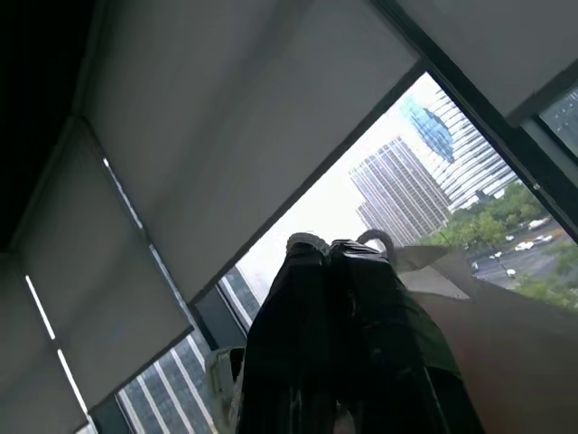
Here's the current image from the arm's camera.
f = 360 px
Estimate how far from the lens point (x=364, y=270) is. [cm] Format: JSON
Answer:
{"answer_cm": 7.2}
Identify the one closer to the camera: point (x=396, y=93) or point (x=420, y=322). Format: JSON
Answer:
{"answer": "point (x=420, y=322)"}
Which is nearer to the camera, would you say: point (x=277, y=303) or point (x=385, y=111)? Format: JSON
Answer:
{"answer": "point (x=277, y=303)"}
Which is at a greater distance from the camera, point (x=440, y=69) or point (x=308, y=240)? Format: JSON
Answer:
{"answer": "point (x=440, y=69)"}
